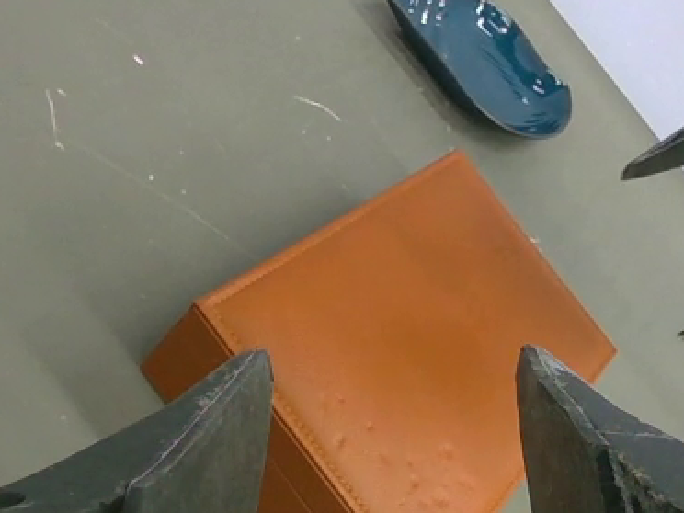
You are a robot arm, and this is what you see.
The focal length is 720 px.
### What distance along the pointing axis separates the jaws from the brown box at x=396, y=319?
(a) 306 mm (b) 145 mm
(b) 145 mm

